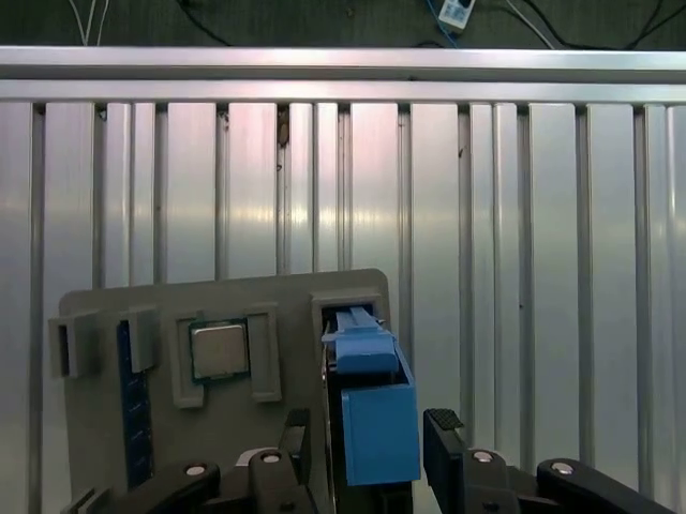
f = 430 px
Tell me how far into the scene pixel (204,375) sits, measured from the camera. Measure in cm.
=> Pixel (204,375) sits about 25.5 cm away.
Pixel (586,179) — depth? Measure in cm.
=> Depth: 28.5 cm.
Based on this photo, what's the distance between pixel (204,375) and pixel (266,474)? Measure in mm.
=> approx 167 mm
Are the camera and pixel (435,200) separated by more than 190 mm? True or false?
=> true
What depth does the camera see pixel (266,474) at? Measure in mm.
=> Roughly 101 mm.
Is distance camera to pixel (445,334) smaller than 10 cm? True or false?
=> false
